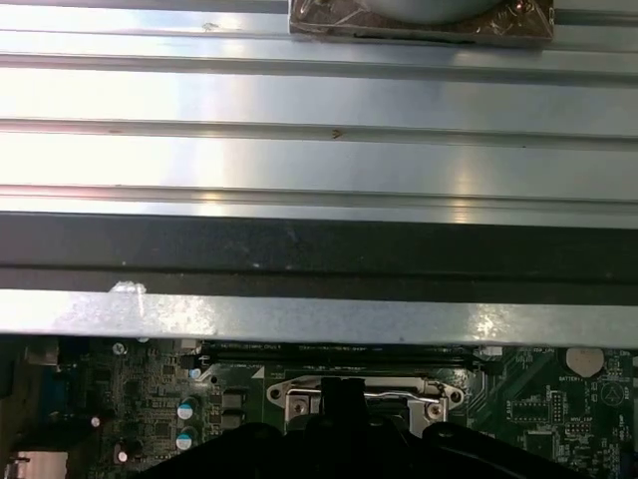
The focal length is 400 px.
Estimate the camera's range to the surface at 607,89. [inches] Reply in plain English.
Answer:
That's 10 inches.
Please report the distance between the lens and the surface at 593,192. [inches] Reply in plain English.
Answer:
Close to 9 inches.
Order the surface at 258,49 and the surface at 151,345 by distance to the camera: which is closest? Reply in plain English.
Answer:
The surface at 151,345, I think.
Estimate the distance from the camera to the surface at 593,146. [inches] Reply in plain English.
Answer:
Maybe 10 inches.
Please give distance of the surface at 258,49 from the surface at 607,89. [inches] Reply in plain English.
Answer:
Around 9 inches.
